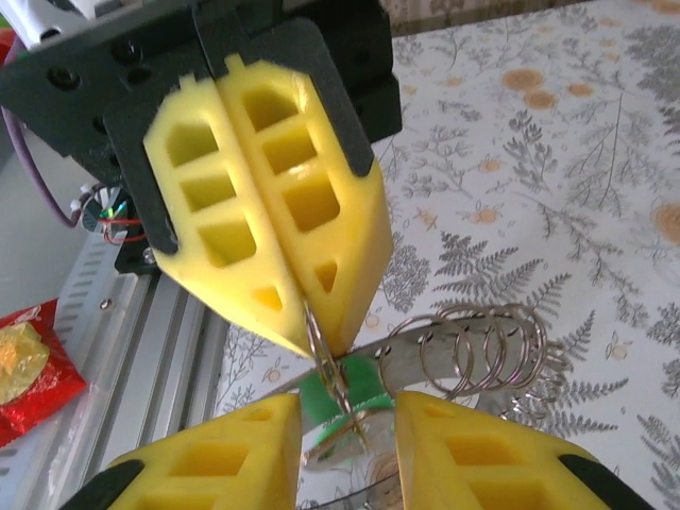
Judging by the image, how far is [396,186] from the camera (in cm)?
35.1

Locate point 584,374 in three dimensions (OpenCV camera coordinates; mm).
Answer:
(135, 67, 229)

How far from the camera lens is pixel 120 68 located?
98 mm

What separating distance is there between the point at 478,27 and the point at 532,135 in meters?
0.224

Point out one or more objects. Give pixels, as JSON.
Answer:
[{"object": "green-headed key", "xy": [359, 377]}]

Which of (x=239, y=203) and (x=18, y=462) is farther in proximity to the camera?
(x=18, y=462)

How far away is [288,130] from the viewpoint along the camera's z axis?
0.089 meters

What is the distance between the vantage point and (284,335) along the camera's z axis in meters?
0.083

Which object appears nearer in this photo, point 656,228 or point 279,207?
point 279,207

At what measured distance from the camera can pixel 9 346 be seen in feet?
0.896

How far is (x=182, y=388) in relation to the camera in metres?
0.272

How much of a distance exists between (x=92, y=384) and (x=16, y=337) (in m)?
0.060

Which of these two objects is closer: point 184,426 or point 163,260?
point 163,260

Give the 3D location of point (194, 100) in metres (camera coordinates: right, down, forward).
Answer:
(-0.033, -0.034, 0.092)

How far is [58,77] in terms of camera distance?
0.323 feet

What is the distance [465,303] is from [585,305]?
0.236ft

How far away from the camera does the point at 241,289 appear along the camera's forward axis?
0.277 ft

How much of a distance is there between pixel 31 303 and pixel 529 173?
424 mm
